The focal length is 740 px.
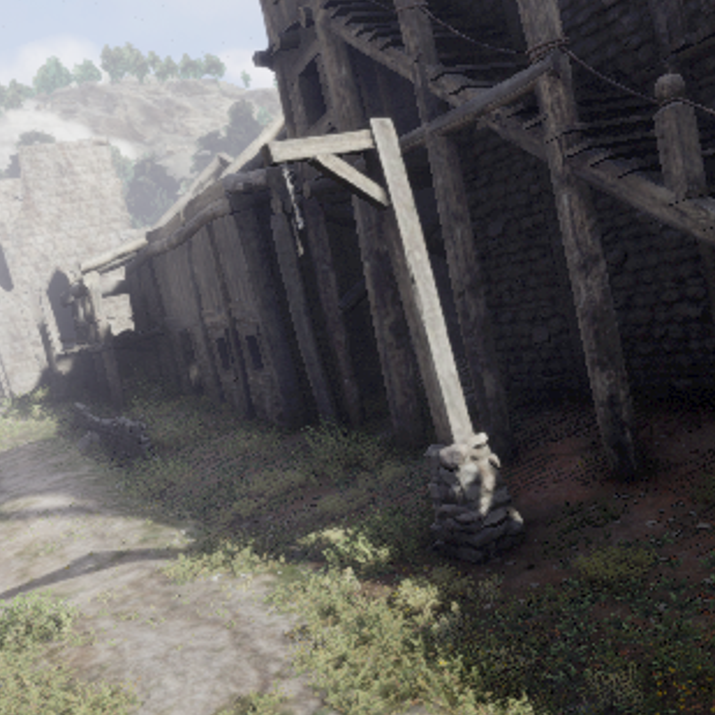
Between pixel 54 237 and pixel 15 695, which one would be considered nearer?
pixel 15 695

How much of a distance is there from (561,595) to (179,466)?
10.1 metres

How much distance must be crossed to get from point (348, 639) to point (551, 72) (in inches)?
260

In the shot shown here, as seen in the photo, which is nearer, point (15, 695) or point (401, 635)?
point (401, 635)

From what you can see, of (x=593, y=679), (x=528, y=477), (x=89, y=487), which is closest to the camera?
(x=593, y=679)

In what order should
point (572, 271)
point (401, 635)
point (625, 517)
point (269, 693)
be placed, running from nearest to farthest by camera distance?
point (269, 693) → point (401, 635) → point (625, 517) → point (572, 271)

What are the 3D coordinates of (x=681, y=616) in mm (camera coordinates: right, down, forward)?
(2588, 2068, 5837)

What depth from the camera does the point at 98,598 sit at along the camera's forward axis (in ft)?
30.5

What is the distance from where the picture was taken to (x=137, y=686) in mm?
6862

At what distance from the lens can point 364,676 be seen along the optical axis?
589cm

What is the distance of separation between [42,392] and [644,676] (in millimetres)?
30115

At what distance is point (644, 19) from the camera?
9.87 metres

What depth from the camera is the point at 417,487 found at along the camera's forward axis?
10.8 meters

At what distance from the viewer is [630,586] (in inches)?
255

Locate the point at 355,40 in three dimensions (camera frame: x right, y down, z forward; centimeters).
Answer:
(-2, -511, 1195)

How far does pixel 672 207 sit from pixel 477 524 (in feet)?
12.8

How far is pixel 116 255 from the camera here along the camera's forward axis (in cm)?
2487

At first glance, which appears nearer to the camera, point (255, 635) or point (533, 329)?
point (255, 635)

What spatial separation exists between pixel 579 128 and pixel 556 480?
4.45 metres

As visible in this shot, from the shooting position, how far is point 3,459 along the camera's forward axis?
2085cm

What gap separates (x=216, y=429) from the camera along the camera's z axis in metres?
19.0

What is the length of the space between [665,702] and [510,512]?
3261 mm

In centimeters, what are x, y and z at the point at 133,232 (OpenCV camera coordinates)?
(-1103, -615, 3682)
